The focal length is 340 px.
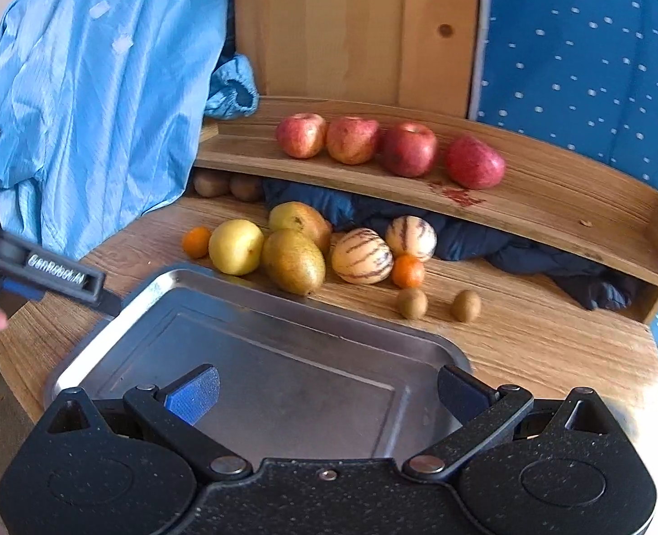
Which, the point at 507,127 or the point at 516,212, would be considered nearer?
the point at 516,212

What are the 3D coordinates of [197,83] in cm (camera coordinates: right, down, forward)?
(-17.8, -25.3, 38.7)

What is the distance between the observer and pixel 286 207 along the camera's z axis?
33.6cm

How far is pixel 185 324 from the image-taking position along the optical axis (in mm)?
272

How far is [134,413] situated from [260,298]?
217 millimetres

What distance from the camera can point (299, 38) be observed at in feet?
1.296

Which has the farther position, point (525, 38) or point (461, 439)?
point (525, 38)

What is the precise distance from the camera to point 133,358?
23.8 cm

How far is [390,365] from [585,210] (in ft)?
1.059

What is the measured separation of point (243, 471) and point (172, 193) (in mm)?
477

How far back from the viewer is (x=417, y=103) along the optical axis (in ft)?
1.252

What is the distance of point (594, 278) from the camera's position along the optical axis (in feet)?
0.942

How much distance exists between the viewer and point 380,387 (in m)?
0.228

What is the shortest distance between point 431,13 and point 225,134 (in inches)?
14.22

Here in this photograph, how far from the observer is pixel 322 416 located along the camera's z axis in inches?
8.24

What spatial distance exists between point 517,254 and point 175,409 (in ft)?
1.158

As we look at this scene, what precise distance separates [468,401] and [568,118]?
0.381 m

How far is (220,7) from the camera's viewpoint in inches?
15.10

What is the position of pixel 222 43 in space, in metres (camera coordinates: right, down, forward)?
(-0.157, -0.335, 0.406)

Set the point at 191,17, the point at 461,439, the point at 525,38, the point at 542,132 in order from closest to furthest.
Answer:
1. the point at 461,439
2. the point at 525,38
3. the point at 542,132
4. the point at 191,17

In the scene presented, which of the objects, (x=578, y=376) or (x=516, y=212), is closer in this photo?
(x=578, y=376)

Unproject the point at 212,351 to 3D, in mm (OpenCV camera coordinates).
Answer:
(-92, 66, 250)

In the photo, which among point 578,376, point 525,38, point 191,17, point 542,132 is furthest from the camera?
point 191,17
